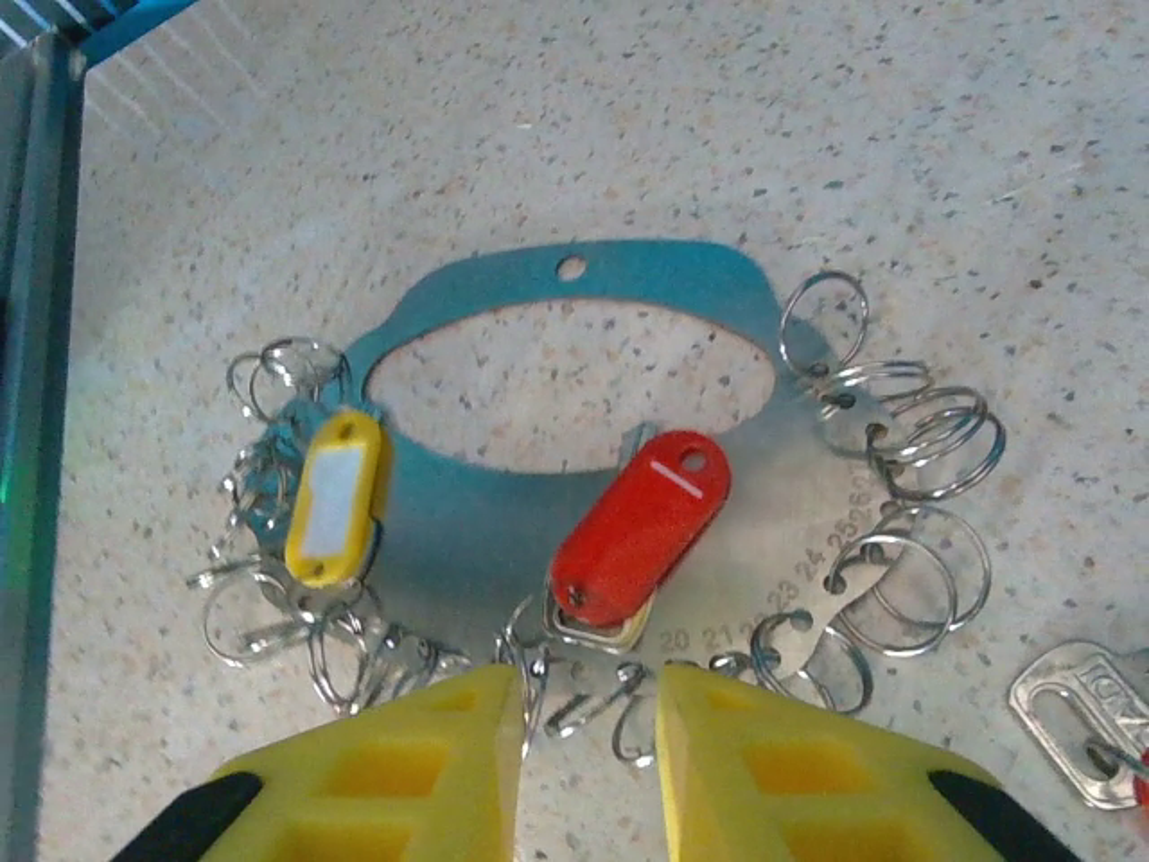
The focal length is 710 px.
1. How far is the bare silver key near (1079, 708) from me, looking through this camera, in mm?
118 mm
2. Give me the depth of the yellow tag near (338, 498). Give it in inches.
7.2 in
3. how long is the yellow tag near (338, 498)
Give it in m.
0.049 m
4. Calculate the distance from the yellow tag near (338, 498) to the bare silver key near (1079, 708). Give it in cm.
16.4 cm
